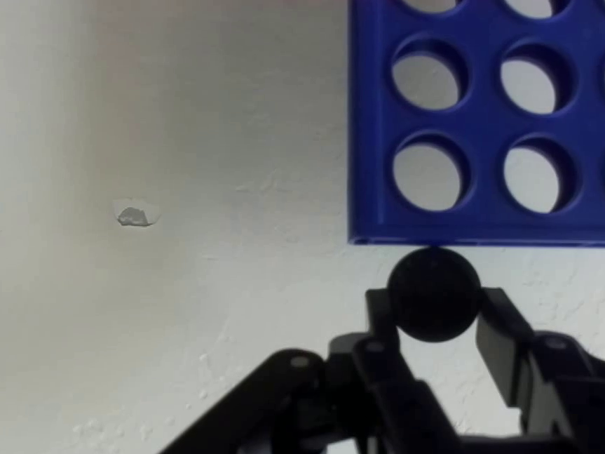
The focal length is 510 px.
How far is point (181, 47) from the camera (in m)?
0.24
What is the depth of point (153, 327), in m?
0.23
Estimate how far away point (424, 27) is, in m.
0.16
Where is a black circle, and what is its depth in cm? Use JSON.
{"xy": [434, 279], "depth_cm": 16.5}
